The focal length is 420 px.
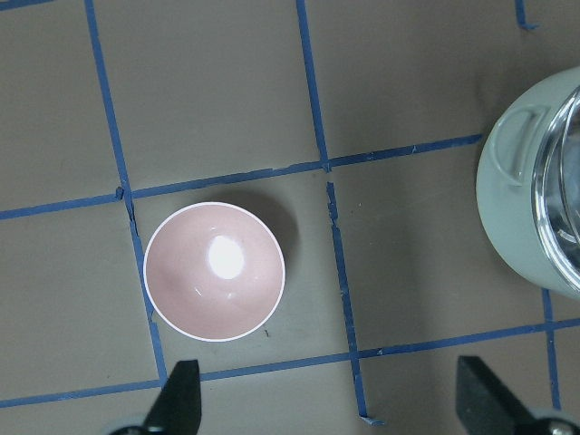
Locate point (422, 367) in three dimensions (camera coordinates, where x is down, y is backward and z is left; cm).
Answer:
(18.6, -51.7, -15.9)

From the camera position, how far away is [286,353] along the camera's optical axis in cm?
51.8

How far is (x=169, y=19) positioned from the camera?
0.480m

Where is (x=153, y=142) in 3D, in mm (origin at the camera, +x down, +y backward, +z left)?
(-87, -495, 166)

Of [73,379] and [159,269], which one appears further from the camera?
[73,379]

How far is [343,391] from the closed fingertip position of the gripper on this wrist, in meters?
0.398

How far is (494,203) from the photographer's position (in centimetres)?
44.6

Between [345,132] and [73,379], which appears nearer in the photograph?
[345,132]

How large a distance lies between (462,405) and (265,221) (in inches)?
14.87

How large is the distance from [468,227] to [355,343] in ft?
0.644

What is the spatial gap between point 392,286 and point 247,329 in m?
0.180

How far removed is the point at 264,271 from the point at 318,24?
29.1 cm

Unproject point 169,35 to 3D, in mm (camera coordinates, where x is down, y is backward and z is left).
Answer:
(-208, -481, 144)

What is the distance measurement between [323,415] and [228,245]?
246 millimetres

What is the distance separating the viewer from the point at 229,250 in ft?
1.646

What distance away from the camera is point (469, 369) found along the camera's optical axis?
134 mm

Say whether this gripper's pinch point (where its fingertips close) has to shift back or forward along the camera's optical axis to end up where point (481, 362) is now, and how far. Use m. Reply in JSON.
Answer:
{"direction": "back", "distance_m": 0.021}

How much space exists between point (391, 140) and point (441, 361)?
0.906 feet

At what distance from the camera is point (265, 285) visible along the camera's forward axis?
49.5cm

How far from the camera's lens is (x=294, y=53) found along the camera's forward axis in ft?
1.578

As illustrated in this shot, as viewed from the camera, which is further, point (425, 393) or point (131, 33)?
point (425, 393)

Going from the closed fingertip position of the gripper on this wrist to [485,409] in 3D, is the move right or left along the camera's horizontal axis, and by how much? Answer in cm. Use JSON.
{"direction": "right", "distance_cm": 4.4}

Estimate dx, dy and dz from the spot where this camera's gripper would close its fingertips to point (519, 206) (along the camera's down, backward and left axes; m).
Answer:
(-0.068, -0.236, -0.202)

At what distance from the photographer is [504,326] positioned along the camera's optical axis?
1.671 ft

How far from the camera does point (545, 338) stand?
1.673 feet
